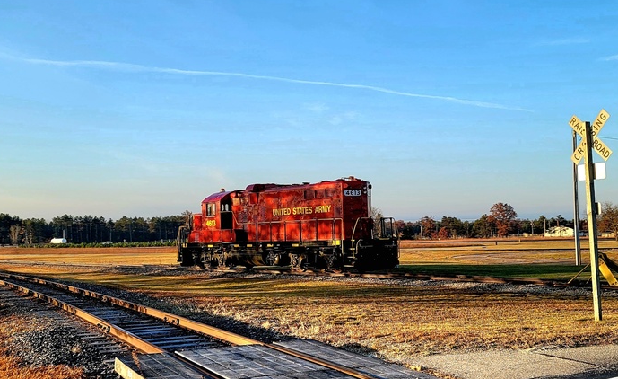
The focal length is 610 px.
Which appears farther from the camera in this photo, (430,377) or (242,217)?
(242,217)

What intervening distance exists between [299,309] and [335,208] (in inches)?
470

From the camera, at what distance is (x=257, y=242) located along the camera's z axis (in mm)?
29636

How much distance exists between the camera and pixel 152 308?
48.6 feet

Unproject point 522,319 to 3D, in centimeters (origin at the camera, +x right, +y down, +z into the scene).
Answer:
(443, 270, 1284)

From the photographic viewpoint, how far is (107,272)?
3511 cm

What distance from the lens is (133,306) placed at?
608 inches

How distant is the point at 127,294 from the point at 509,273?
54.9 feet

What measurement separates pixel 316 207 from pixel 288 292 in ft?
26.3

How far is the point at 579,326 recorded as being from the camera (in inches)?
459

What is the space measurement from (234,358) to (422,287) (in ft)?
41.7

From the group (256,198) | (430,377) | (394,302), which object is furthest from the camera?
(256,198)

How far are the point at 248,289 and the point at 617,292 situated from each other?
11.7 metres

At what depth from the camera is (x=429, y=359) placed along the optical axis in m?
8.54

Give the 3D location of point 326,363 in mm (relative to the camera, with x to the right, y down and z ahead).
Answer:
(224, 2344, 8178)

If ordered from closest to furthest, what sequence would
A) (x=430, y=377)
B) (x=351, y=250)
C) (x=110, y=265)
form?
1. (x=430, y=377)
2. (x=351, y=250)
3. (x=110, y=265)

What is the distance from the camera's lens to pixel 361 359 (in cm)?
847

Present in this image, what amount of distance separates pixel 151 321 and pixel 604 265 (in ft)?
46.2

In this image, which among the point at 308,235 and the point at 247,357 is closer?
the point at 247,357

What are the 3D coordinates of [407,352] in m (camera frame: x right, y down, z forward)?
(1.46, 2.43, 9.10)

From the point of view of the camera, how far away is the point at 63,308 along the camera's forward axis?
16368 millimetres

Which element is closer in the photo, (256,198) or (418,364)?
(418,364)

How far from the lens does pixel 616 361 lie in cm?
842
